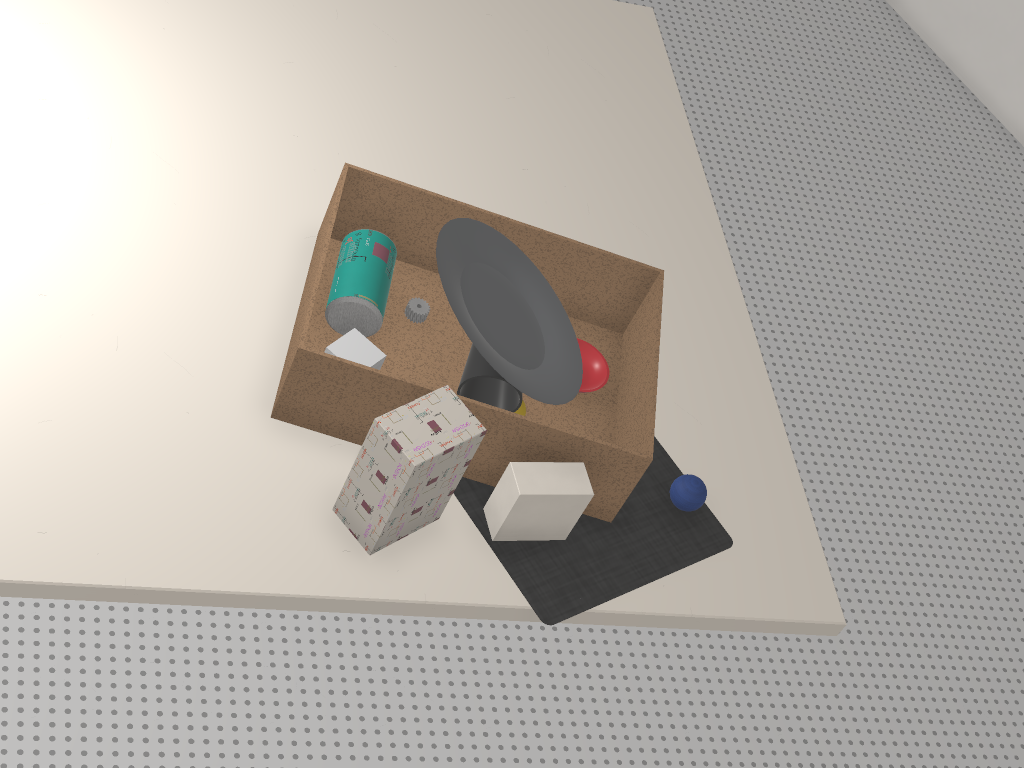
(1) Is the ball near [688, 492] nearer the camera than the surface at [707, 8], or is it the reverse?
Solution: The ball near [688, 492].
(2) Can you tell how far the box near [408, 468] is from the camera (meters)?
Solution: 1.77m.
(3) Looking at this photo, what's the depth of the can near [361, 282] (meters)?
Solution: 2.03m.
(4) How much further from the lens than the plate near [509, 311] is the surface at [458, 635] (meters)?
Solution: 0.71m.
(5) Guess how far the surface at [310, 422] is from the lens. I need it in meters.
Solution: 1.95m.
